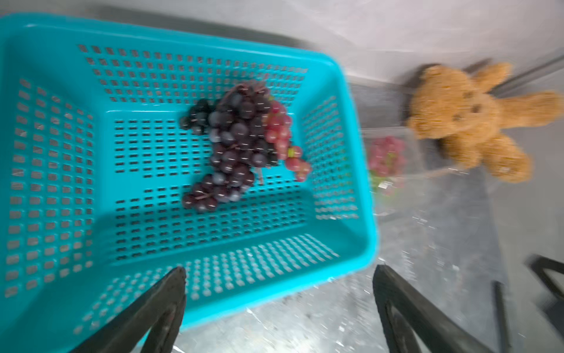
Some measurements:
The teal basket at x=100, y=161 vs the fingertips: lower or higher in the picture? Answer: higher
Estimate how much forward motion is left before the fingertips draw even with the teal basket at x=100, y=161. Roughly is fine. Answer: 16 cm
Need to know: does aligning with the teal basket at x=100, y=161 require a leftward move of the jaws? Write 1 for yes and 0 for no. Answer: 1
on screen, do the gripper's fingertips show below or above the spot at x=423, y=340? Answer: above
